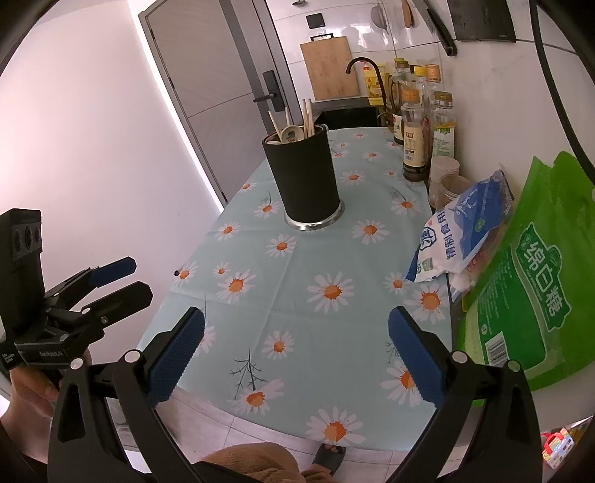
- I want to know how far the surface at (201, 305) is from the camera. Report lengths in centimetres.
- The camera is 34.9 centimetres from the surface at (201, 305).
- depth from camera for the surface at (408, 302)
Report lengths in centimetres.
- Approximately 26.4 centimetres.
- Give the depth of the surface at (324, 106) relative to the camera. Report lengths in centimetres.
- 110.2 centimetres.
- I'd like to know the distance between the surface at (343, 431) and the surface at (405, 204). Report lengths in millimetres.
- Approximately 383 millimetres.
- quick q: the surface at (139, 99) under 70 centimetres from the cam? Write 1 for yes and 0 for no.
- 0
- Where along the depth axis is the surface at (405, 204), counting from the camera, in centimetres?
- That's 39.3 centimetres.
